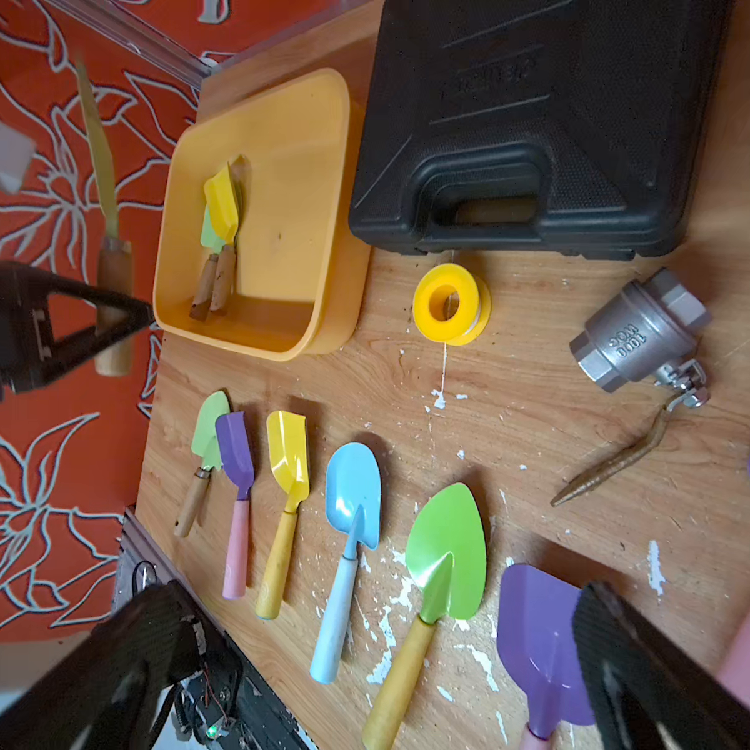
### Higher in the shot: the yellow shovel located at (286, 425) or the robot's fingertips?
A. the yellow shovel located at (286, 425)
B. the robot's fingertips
A.

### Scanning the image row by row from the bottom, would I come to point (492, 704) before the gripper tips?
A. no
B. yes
B.

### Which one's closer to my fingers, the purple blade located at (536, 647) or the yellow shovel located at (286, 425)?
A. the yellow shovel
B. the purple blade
B.

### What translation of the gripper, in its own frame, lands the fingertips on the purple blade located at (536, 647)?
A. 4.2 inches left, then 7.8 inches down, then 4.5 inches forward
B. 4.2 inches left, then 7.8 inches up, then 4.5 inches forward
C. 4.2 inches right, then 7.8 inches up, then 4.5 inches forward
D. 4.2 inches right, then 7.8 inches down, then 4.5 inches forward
D.

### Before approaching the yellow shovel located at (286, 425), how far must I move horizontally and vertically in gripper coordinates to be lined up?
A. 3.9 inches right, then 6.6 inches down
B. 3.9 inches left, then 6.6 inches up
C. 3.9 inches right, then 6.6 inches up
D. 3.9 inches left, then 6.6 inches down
D.

